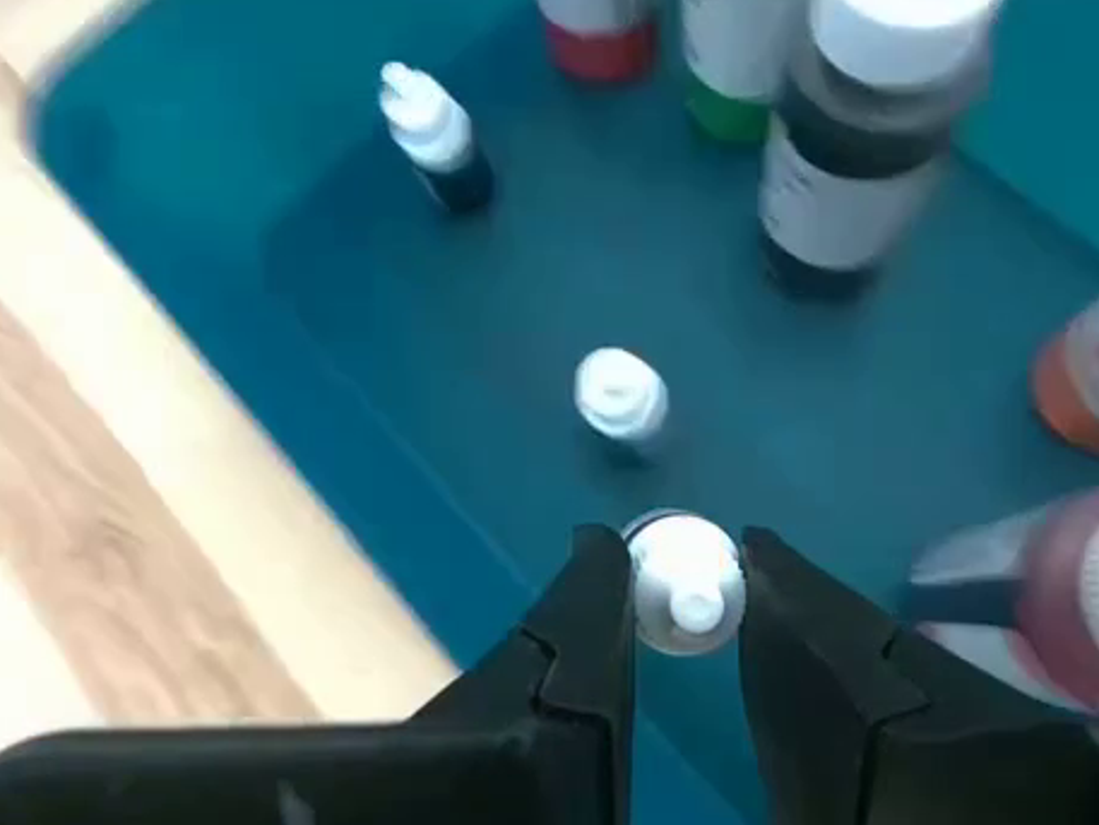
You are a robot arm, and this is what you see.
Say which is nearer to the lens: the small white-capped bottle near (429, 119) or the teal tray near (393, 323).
I'd say the small white-capped bottle.
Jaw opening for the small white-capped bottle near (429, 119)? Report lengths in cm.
It measures about 1.8 centimetres.
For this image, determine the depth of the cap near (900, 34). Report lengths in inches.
Looks like 4.5 inches.
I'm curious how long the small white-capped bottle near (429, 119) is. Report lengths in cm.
Looks like 4.6 centimetres.
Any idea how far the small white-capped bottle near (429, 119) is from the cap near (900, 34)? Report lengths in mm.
About 113 millimetres.
